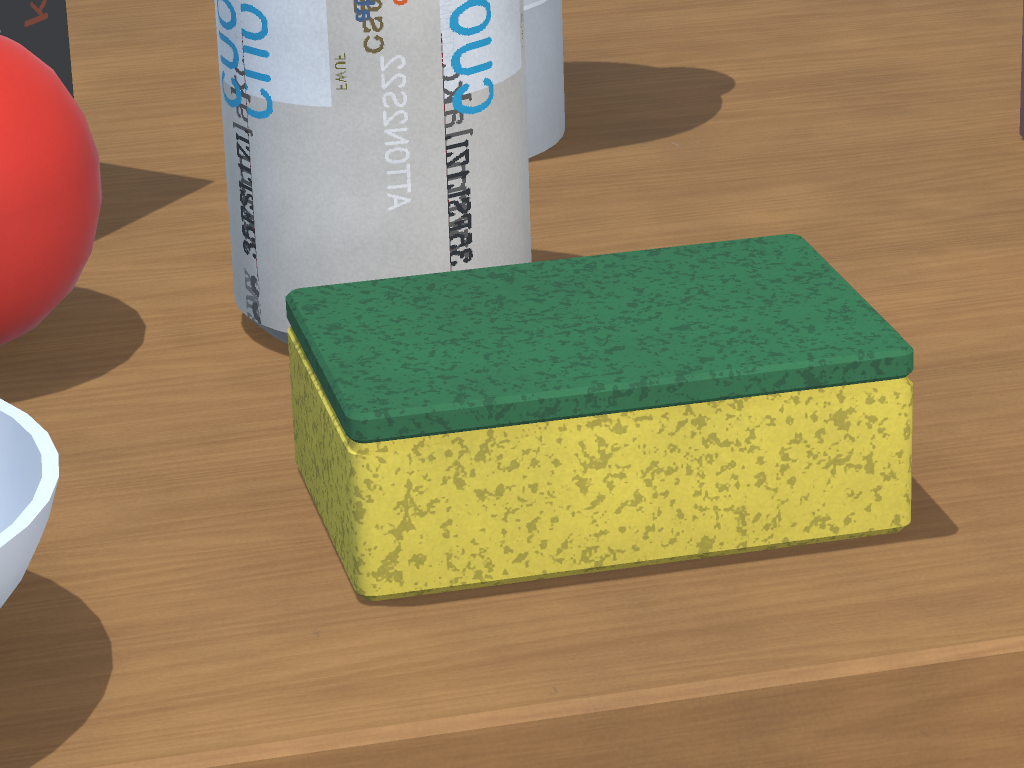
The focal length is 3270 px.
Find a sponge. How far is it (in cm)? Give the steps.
Position in the image: (597, 414)
Edge pixels: (295, 449), (910, 380)
Size in pixels = √((910 − 295)² + (449 − 380)²) = 619 px
True size ≈ 12.6 cm
Distance from the camera = focal length × true size ÷ size in pixels = 3270 × 12.6 ÷ 619 = 66.6 cm
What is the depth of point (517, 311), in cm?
64.4
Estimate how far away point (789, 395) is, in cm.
61.7
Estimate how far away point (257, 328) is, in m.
0.749
